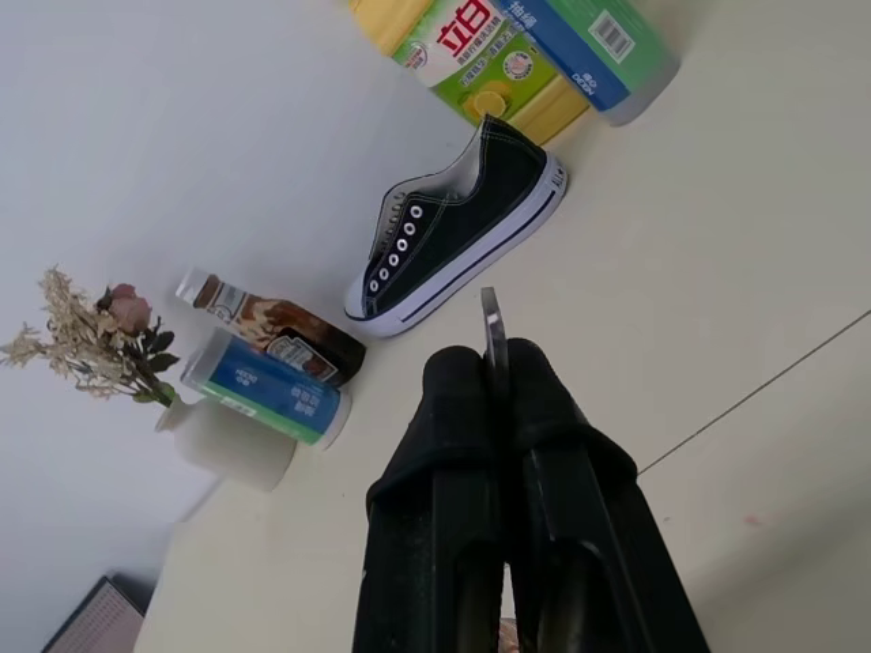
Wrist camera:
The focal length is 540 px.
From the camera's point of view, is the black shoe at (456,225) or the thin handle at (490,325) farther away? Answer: The black shoe.
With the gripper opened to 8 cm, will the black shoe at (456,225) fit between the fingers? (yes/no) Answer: No.
